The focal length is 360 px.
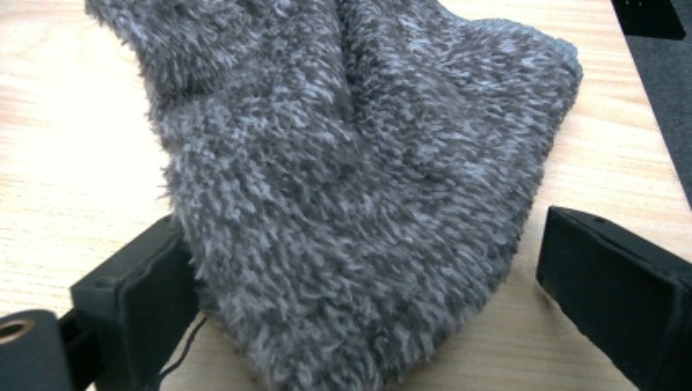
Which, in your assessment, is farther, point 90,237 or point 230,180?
point 90,237

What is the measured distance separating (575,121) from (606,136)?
0.036 feet

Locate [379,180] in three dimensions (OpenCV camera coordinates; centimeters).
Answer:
(0.8, -0.4, 8.6)

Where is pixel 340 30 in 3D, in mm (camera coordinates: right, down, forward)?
(-1, -48, 103)

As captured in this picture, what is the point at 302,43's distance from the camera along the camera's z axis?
0.094m

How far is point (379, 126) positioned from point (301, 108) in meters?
0.022

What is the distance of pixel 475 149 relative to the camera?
0.092 m

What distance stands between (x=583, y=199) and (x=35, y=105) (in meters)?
0.189

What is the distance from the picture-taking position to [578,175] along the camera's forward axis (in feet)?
0.379

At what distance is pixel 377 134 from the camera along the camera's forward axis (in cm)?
9.3

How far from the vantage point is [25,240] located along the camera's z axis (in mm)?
101

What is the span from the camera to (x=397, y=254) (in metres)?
0.077

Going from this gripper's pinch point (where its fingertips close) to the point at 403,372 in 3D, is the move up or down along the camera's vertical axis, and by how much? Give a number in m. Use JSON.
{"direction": "down", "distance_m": 0.030}

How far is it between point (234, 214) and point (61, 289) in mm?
62

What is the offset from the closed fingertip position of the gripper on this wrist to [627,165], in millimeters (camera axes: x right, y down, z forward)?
(86, -17, 5)

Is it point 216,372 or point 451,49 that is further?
point 451,49

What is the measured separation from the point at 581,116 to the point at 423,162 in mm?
79

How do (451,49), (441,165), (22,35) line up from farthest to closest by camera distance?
(22,35)
(451,49)
(441,165)

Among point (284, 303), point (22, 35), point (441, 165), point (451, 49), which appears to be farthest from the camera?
point (22, 35)

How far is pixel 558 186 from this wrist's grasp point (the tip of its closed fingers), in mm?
61

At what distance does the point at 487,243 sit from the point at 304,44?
0.225ft

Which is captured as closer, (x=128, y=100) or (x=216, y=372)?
(x=216, y=372)

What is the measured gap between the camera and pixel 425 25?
0.115 meters

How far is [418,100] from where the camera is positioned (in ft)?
0.313

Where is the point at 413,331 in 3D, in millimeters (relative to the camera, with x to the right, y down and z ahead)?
(14, 28, 73)

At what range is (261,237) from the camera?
73mm

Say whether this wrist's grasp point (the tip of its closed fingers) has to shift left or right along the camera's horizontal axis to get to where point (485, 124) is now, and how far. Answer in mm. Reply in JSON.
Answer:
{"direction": "right", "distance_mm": 31}
